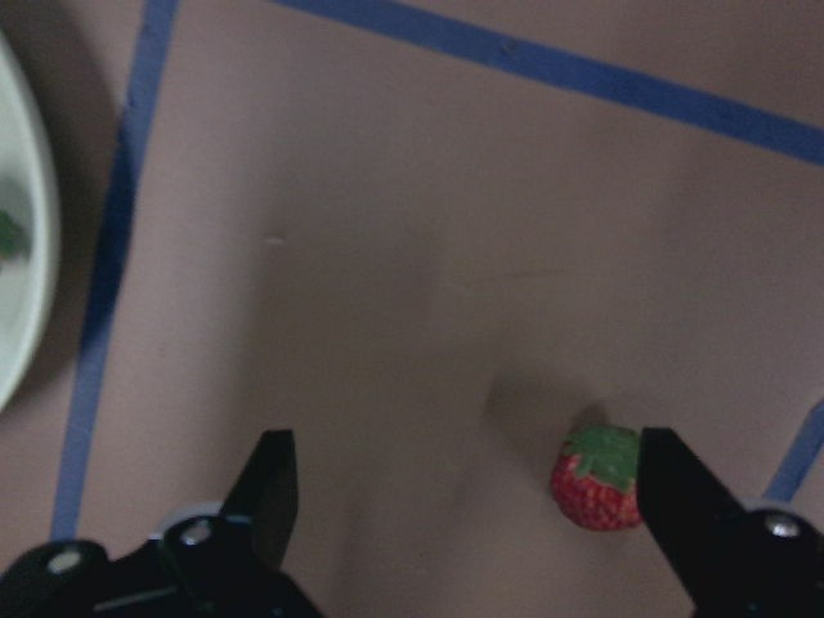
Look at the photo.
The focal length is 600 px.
The fingertips will meet the plate at x=27, y=173 after a gripper-frame move of twelve centimetres to the left, seven centimetres up and two centimetres forward.
